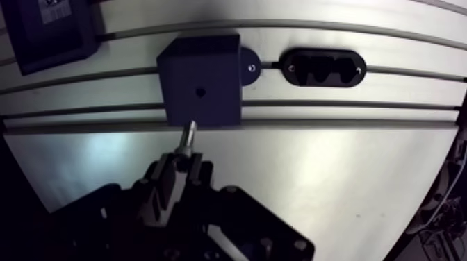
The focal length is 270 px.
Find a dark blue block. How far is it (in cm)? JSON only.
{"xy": [198, 62], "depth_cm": 22.9}
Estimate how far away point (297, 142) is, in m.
0.347
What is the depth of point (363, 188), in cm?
39.2
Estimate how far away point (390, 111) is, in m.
0.321
